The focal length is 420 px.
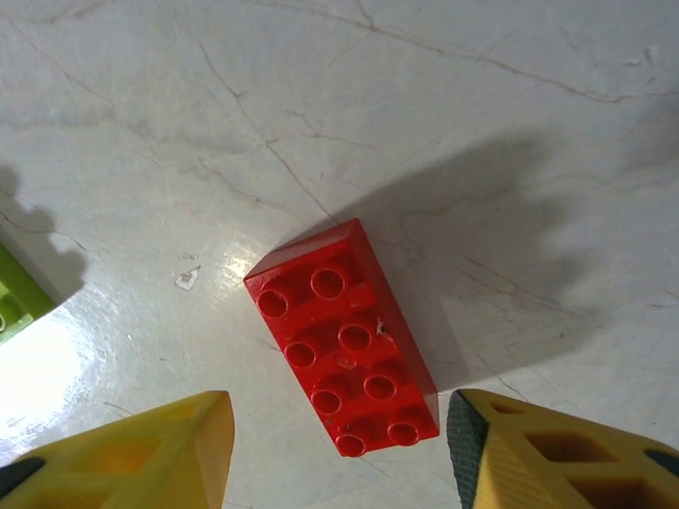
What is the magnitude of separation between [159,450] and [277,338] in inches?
1.96

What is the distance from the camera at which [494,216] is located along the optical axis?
0.365 feet

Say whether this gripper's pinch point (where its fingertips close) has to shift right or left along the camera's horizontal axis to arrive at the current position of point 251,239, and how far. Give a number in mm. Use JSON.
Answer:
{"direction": "left", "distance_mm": 27}

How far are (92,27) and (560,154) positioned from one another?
12.8 centimetres

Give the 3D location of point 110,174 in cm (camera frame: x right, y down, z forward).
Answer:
(-6.9, -2.5, 12.8)

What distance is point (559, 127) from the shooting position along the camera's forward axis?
0.331ft

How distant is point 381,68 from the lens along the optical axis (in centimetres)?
10.4

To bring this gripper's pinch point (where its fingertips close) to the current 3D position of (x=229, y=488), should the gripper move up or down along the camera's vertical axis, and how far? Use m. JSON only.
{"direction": "down", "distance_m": 0.060}

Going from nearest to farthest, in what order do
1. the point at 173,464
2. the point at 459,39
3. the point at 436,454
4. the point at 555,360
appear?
the point at 173,464, the point at 459,39, the point at 555,360, the point at 436,454

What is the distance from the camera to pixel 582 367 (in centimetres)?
12.2

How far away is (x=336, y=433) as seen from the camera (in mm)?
124

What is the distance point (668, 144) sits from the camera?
98mm

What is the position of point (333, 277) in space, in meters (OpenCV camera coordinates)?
(0.000, 0.005, 0.107)

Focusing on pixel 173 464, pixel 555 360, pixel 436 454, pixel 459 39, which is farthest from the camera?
pixel 436 454

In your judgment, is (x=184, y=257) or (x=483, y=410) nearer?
(x=483, y=410)

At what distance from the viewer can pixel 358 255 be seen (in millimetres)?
104

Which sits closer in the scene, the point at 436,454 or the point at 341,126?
the point at 341,126

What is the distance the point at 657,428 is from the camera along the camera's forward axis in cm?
12.5

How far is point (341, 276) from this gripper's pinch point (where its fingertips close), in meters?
0.03

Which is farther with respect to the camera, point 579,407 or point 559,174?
point 579,407

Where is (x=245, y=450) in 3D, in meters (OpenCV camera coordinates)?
(-0.034, 0.075, 0.160)

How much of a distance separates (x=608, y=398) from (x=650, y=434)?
1.8cm

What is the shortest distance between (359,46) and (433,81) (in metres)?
0.02

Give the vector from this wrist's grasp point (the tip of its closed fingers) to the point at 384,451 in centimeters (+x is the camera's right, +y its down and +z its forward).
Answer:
(1.6, 3.4, 5.4)

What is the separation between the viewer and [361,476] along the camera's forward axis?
154 millimetres

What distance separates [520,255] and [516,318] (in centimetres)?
2.0

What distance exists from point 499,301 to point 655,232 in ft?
0.14
